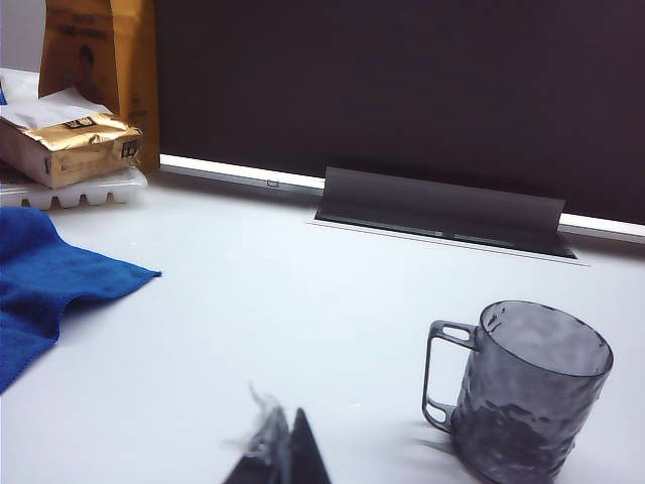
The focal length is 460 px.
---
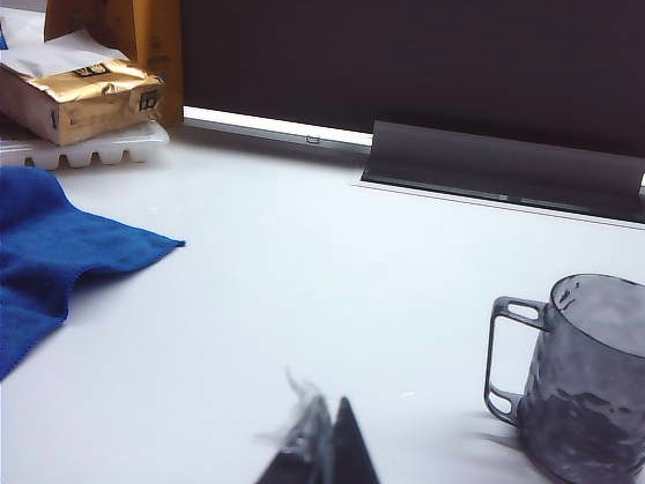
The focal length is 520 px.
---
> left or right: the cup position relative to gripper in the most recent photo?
Right
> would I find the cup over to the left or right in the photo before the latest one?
Right
